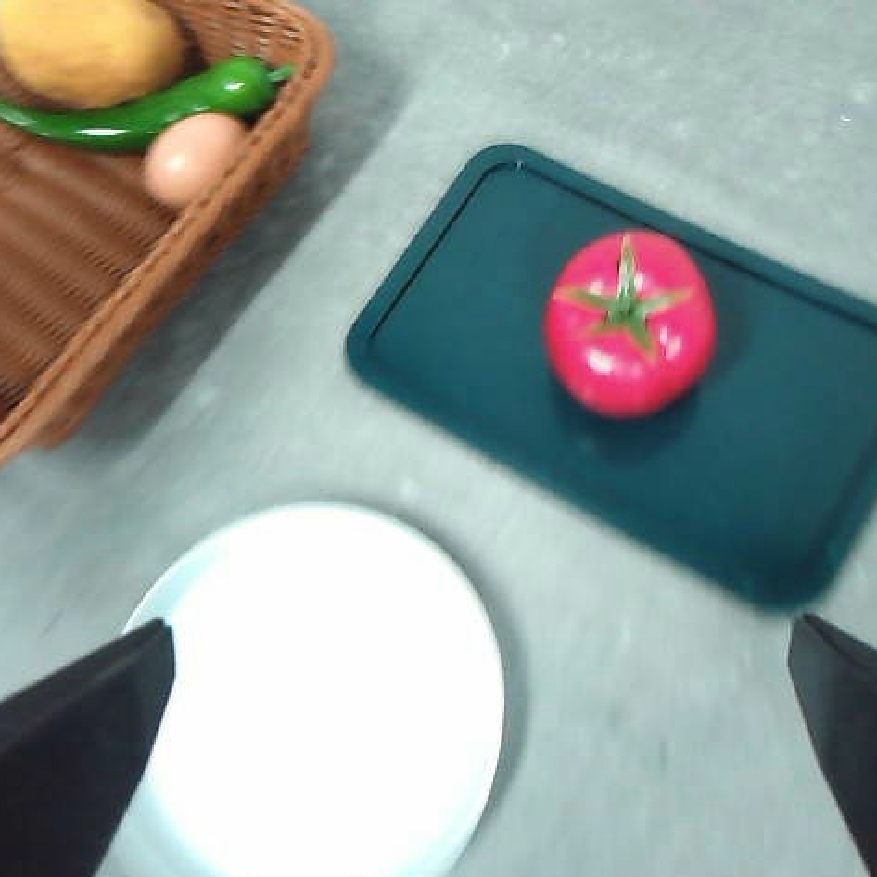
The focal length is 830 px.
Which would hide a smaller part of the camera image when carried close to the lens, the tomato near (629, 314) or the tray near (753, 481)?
The tomato
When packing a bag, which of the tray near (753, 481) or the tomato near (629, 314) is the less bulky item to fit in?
The tomato
